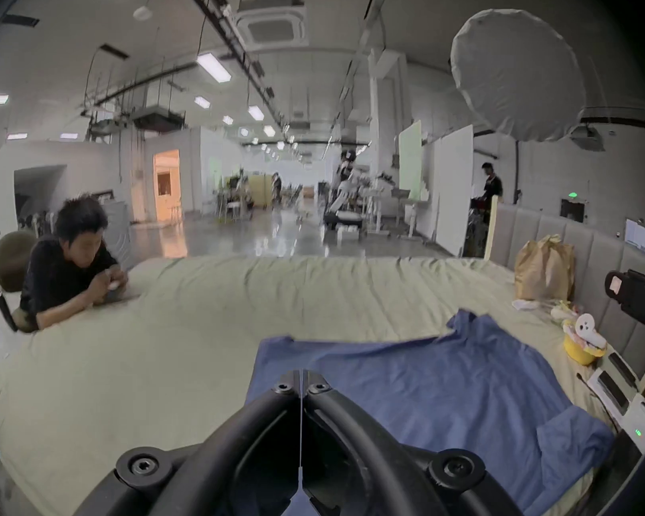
Does point (230, 330) appear closer to the camera than point (168, 406) in this picture?
1. No
2. Yes
1. No

How far is point (224, 171) from where the picture was taken?
1. 39.5 ft
2. 21.7 ft
2. 21.7 ft

Checking: how far is point (265, 75) from my camera right now?
1. 9.0 ft
2. 17.3 ft
3. 4.7 ft
4. 2.5 ft
2. 17.3 ft

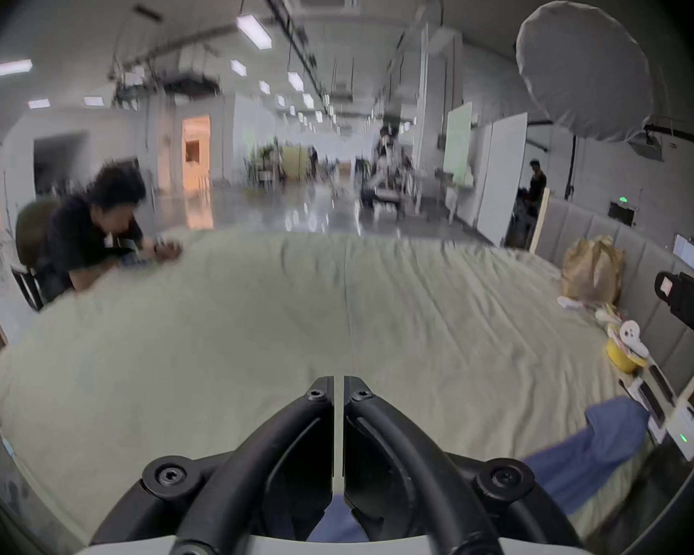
Does point (263, 359) appear closer to the camera than point (384, 202) in this picture?
1. No
2. Yes
2. Yes

How far is point (210, 127) from where the picture was taken?
1. 27.9 ft
2. 46.0 ft
3. 10.2 ft
4. 16.9 ft
4. 16.9 ft

Checking: how far is point (298, 136) from my camera right now?
1. 87.5 ft
2. 20.2 ft
3. 42.0 ft
2. 20.2 ft

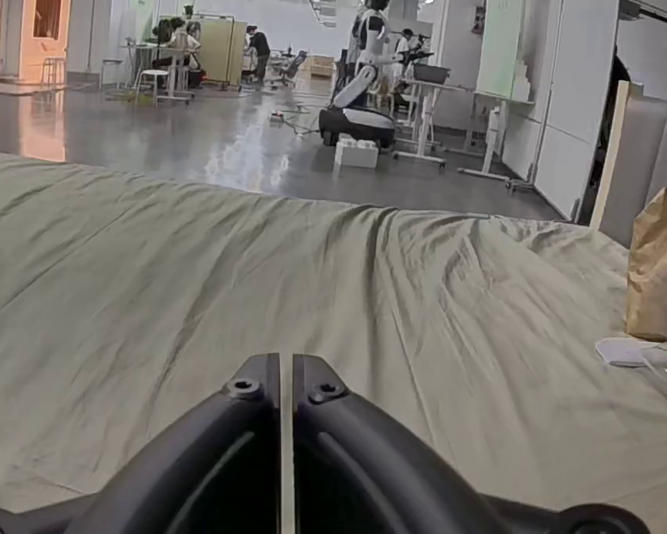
Does point (75, 395) appear closer to the camera than point (26, 250) in this picture?
1. No
2. Yes
2. Yes

How far is point (42, 99) from where the picture was taken?
1. 14.8 ft
2. 32.6 ft
1. 14.8 ft

Checking: how far is point (601, 30) from my camera right now?
1. 24.5 ft
2. 45.8 ft
3. 13.1 ft
4. 7.0 ft
4. 7.0 ft

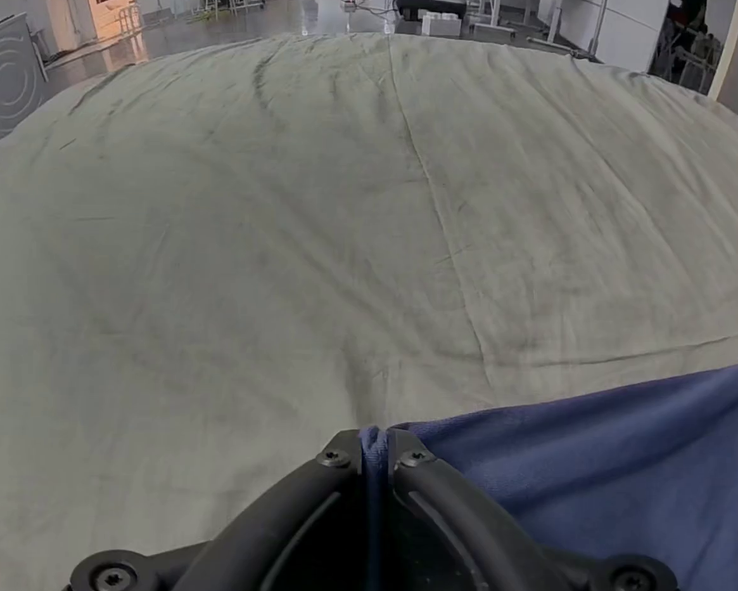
Does point (635, 257) appear closer to the camera than point (661, 136) in this picture?
1. Yes
2. No
1. Yes

How far is point (415, 189) from where the picture was taken?
1. 1.0 ft
2. 0.6 ft
3. 1.6 ft
1. 1.0 ft

Checking: how far is point (324, 71) from my camera right now?
1. 3.6 ft
2. 0.8 ft
3. 0.4 ft
4. 1.7 ft
4. 1.7 ft

